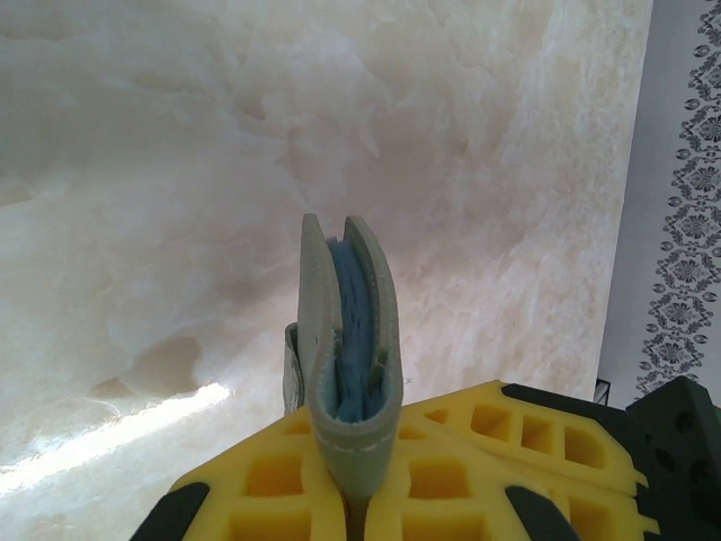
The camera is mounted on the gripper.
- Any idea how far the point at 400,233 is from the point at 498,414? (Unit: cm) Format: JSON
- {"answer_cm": 14.4}
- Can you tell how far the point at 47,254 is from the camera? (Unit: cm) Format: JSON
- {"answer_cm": 13.4}
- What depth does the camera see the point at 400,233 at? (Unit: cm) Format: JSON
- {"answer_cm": 25.3}
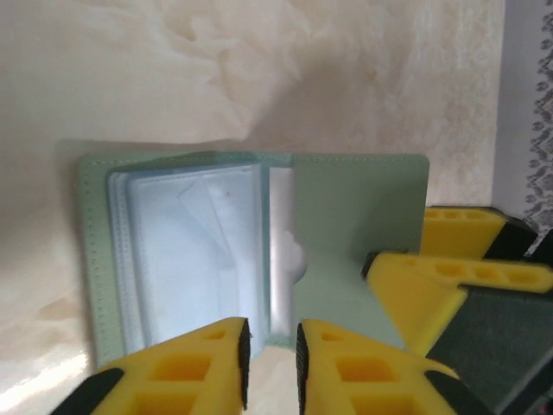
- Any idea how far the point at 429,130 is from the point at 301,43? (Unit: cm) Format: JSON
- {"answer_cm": 20.1}
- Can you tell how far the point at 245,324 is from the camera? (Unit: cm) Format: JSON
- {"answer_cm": 8.5}
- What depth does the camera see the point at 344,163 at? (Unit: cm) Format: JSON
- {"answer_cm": 15.7}
